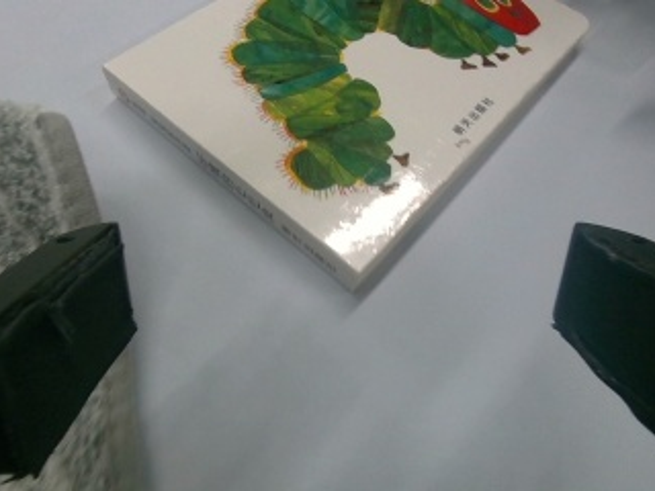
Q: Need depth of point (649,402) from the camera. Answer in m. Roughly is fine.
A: about 0.07 m
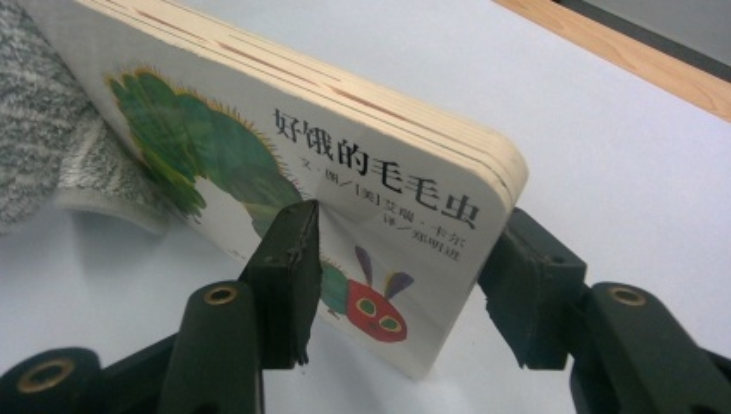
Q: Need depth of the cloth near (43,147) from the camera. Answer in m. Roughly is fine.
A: about 0.16 m
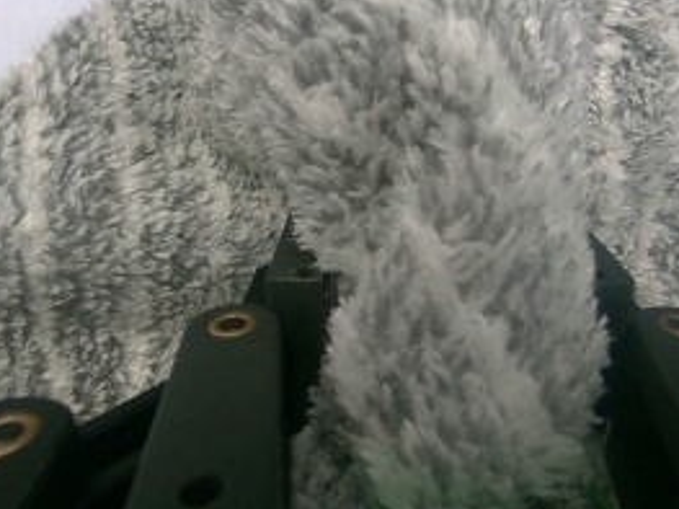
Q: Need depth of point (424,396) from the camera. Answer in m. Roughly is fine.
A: about 0.07 m
